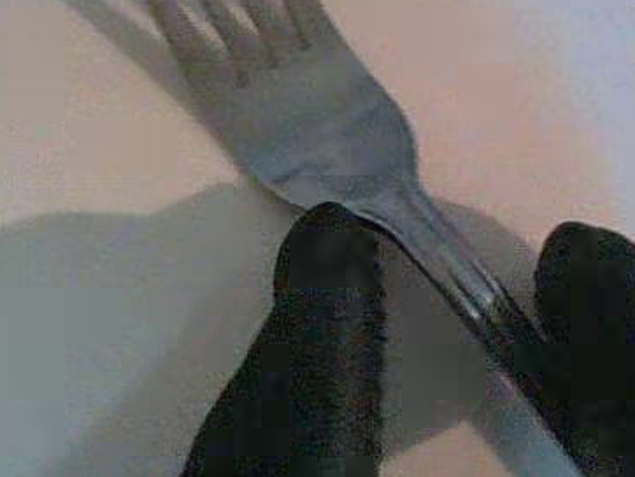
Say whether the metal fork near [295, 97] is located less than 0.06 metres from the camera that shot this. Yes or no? No.
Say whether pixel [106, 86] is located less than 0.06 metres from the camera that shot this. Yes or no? No.
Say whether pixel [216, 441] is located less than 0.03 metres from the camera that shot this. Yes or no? No.
